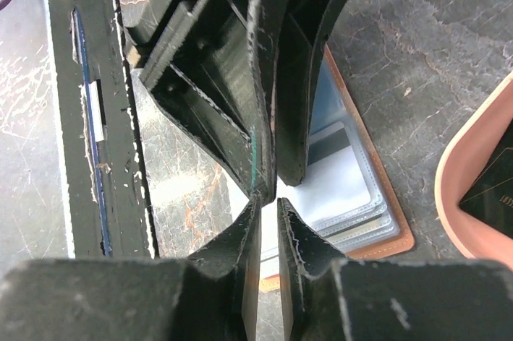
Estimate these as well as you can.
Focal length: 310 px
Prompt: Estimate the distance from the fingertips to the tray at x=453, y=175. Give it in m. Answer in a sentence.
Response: The distance separating the tray at x=453, y=175 from the fingertips is 0.086 metres.

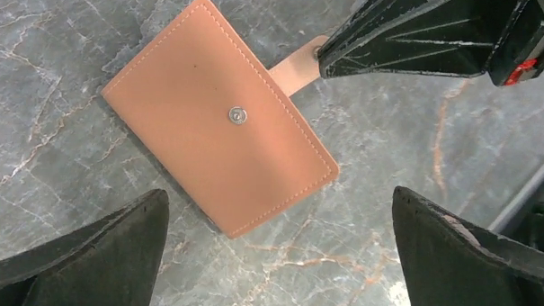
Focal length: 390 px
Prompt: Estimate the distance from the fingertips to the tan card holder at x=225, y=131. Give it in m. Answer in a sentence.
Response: The distance separating the tan card holder from the fingertips is 0.056 metres.

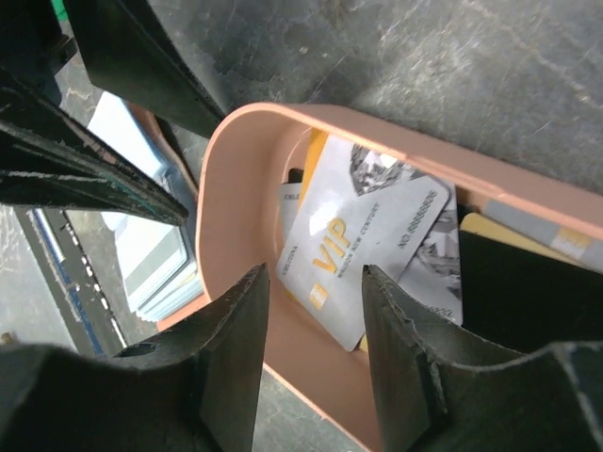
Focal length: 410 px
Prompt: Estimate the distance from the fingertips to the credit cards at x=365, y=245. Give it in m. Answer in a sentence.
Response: The distance separating the credit cards at x=365, y=245 from the fingertips is 0.024 metres.

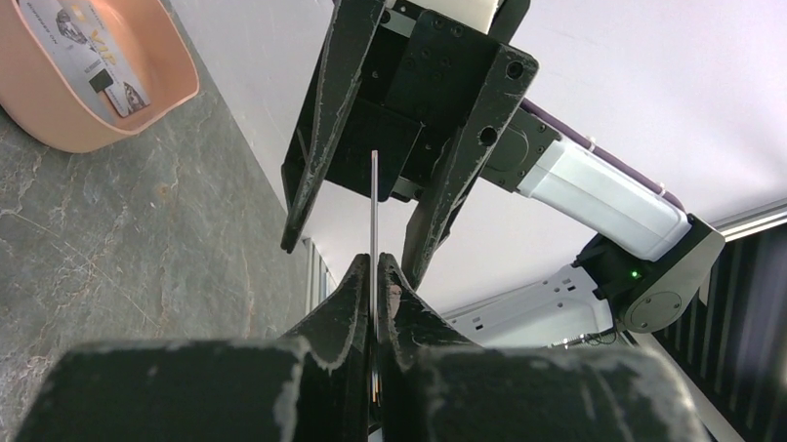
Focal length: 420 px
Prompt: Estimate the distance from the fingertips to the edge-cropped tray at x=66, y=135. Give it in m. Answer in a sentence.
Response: The distance separating the edge-cropped tray at x=66, y=135 from the fingertips is 0.200 metres.

